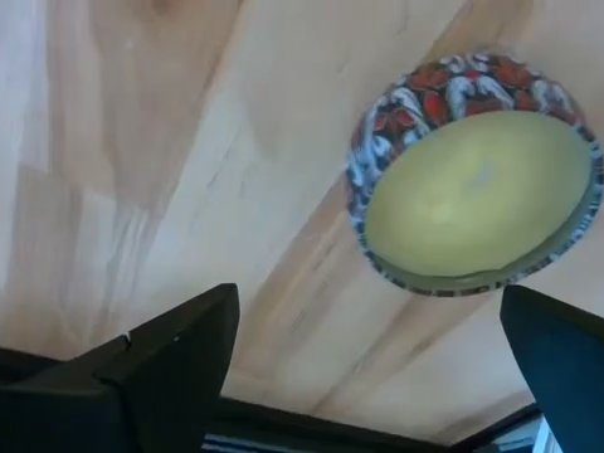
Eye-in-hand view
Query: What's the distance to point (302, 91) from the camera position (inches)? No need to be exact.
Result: ~6 in
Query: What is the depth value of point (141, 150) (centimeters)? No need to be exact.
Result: ~16 cm
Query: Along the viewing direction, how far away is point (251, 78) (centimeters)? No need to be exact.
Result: ~15 cm
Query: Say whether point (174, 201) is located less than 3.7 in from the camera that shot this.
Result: No
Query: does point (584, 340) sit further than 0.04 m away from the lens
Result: Yes
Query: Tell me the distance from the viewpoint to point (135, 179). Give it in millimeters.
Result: ~171 mm
